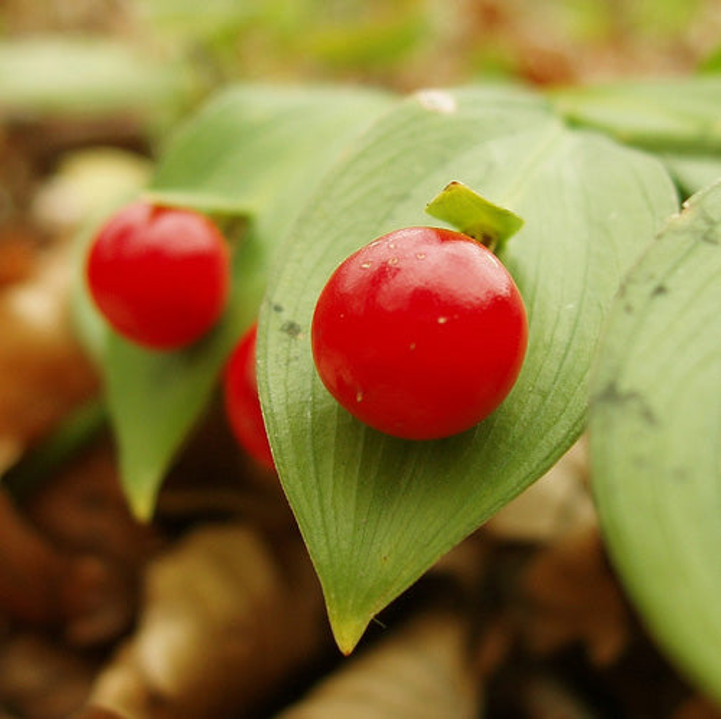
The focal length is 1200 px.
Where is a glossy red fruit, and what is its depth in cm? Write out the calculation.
Pixel: (418, 335)
Edge pixels: (320, 375), (519, 294)
Size in the image = sqrt((519 - 320)^2 + (375 - 294)^2) = 215 px
Actual size: about 1.2 cm
Distance from the camera = focal length * actual size / size in the image = 1200 * 1.2 / 215 = 6.7 cm
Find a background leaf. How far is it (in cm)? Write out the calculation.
Pixel: (557, 283)
Edge pixels: (336, 637), (548, 110)
Size in the image = sqrt((548 - 336)^2 + (637 - 110)^2) = 568 px
Actual size: about 3.5 cm
Distance from the camera = focal length * actual size / size in the image = 1200 * 3.5 / 568 = 7.4 cm
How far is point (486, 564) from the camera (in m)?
0.111
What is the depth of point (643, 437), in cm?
6.0
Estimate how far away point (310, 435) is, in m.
0.070
